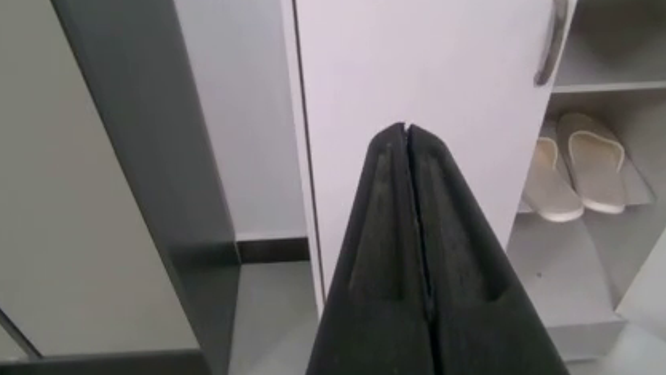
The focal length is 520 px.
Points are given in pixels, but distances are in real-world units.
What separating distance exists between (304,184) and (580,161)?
1.419 feet

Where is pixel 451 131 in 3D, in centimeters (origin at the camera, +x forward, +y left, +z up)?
(54.1, -12.5, 6.0)

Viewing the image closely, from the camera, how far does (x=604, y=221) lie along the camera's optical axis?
865mm

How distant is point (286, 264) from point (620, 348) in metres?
0.669

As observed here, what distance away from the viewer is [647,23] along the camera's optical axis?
65.9 centimetres

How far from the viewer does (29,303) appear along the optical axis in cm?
73.4

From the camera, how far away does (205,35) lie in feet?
2.521

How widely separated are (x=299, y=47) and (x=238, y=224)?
63.4 cm

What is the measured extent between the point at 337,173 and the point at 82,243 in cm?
32.9

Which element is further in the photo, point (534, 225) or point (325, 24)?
point (534, 225)

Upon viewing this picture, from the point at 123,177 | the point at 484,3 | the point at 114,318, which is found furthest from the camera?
the point at 114,318

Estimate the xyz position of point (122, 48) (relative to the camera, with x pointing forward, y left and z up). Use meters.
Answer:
(0.560, 0.226, 0.150)

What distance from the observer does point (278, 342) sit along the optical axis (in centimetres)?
99.6

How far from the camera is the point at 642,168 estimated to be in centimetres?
73.6

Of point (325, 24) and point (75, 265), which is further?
point (75, 265)

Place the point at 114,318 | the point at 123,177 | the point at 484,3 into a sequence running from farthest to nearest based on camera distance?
the point at 114,318, the point at 123,177, the point at 484,3

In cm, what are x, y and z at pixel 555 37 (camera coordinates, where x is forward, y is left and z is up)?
(46.3, -20.6, 14.0)

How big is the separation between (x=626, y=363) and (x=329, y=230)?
0.651m

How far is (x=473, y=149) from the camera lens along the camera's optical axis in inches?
22.10

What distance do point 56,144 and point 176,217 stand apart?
212 mm

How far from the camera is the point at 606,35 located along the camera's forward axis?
0.642 m

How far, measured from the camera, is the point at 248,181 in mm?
971

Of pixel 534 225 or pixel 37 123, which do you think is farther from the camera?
pixel 534 225
